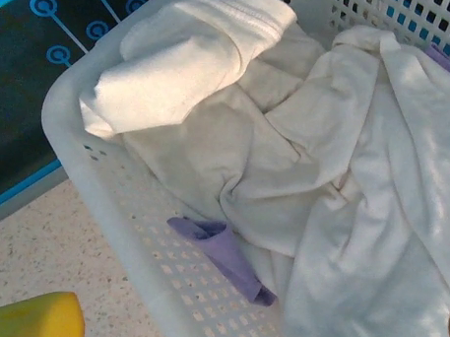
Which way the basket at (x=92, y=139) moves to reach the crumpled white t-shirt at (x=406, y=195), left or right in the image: right.
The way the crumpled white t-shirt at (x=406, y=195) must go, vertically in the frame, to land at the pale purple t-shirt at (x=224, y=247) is down.
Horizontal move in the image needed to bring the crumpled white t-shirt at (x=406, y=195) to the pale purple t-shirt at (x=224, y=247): left.
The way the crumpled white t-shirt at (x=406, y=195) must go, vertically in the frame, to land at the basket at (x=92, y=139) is up.
